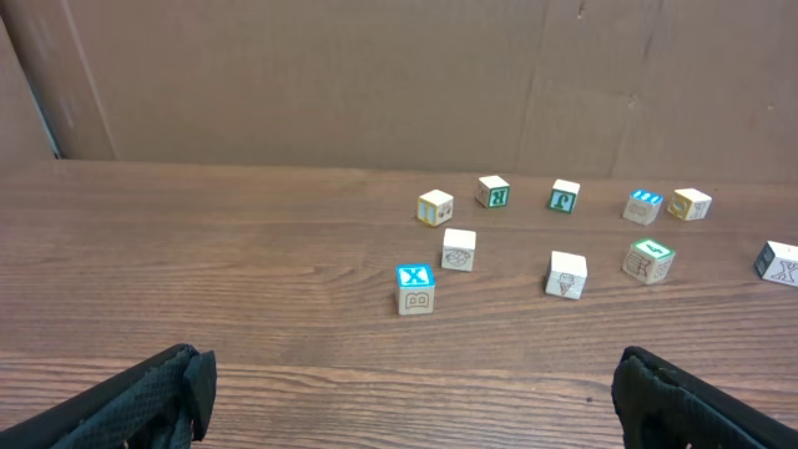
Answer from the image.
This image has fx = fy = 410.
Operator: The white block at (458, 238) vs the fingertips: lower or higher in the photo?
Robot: Higher
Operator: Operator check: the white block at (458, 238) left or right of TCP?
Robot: Right
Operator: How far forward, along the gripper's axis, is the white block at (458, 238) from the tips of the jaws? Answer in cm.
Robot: Approx. 28.2 cm
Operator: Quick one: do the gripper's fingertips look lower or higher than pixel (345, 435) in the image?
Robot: Higher
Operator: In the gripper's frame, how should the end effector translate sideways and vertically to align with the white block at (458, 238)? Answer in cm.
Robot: 5.6 cm right; 11.5 cm down
